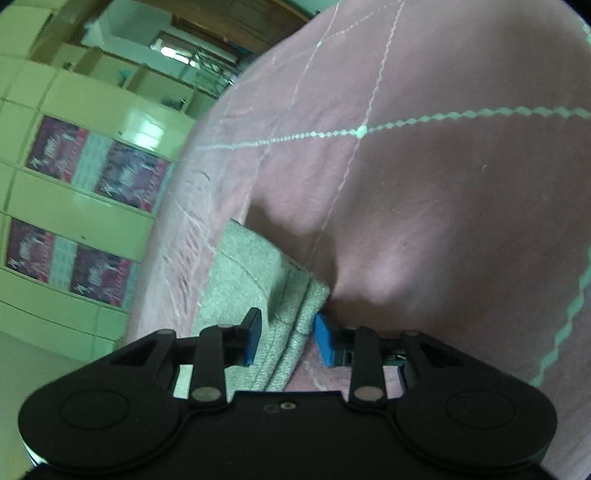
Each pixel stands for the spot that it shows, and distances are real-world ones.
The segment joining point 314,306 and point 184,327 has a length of 11 in.
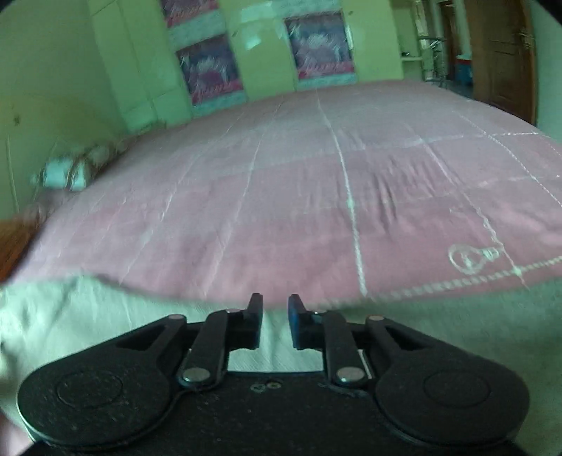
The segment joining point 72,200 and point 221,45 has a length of 54 in.
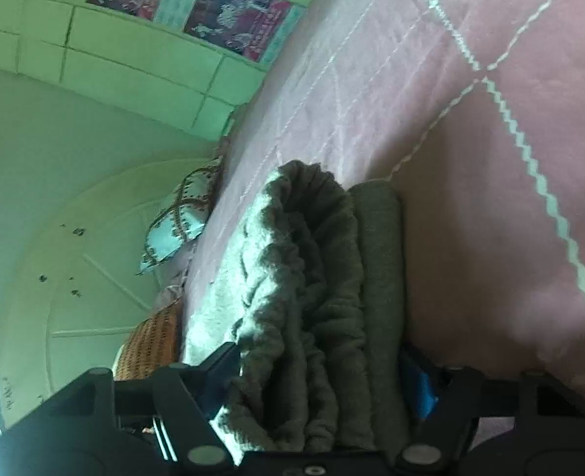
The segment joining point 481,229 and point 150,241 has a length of 48 in.
